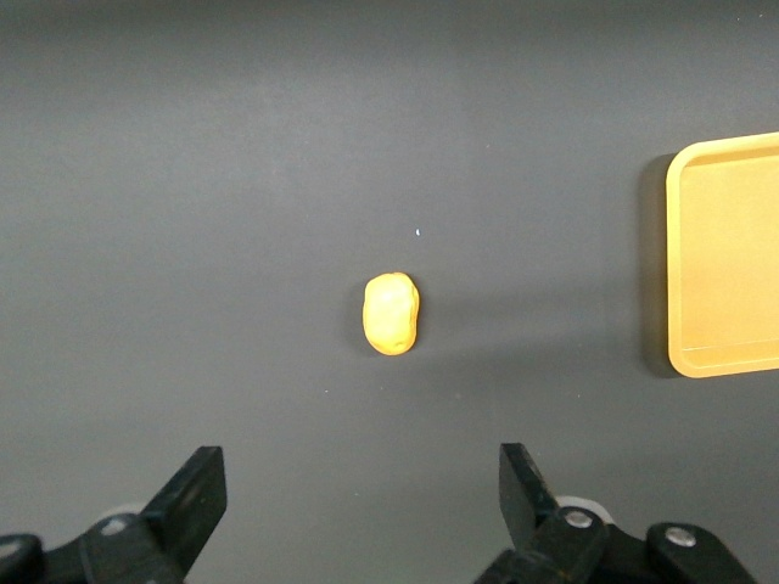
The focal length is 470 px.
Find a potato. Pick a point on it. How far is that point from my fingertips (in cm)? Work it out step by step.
Where the fingertips would meet: at (363, 475), depth ≈ 16.4 cm
Potato: at (390, 314), depth ≈ 50.1 cm
Ahead = object depth - fingertip depth = 50.1 - 16.4 = 33.7 cm
Right of the fingertips ≈ 0.7 cm
Down from the fingertips ≈ -4.4 cm
Straight-line distance = √(ahead² + right² + down²) = √(33.7² + 0.7² + (-4.4)²) = 34.0 cm
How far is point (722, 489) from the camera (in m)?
0.596
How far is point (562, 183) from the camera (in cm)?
52.6
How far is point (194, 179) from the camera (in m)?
0.527
